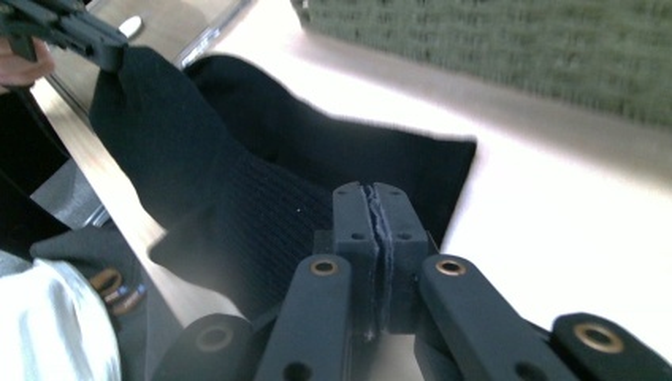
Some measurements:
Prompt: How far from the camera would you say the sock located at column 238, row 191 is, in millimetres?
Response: 175 mm or so.

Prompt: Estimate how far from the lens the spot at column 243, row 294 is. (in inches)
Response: Roughly 6.3 in from the viewpoint.

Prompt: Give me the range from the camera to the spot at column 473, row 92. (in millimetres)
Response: Depth: 187 mm.

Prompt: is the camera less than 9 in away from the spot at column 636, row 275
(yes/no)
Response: yes

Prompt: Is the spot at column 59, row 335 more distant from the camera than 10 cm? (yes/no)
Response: yes

